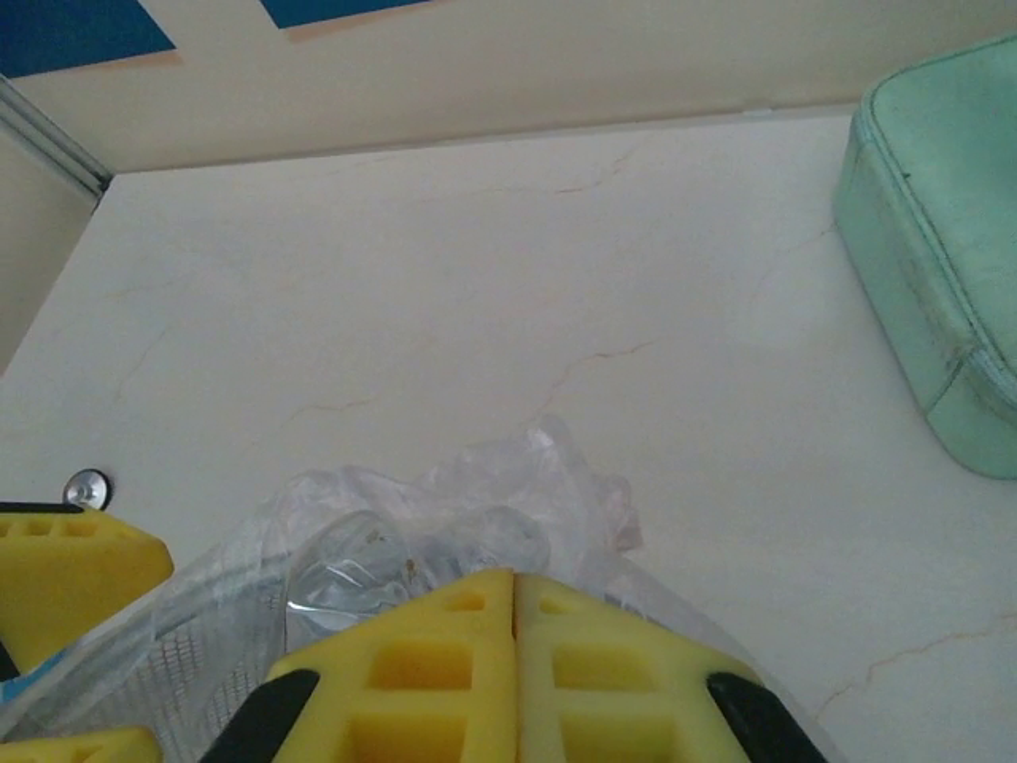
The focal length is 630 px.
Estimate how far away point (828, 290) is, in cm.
44.2
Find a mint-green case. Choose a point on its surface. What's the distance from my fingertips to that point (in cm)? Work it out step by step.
Where the fingertips would meet: at (514, 604), depth ≈ 9.4 cm
Mint-green case: at (927, 194), depth ≈ 35.6 cm
Ahead = object depth − fingertip depth = 35.6 − 9.4 = 26.2 cm
Right of the fingertips ≈ 24.1 cm
Down from the fingertips ≈ -14.1 cm
Distance = √(ahead² + right² + down²) = √(26.2² + 24.1² + (-14.1)²) = 38.3 cm
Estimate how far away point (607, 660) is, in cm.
7.2
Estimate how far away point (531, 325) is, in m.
0.503
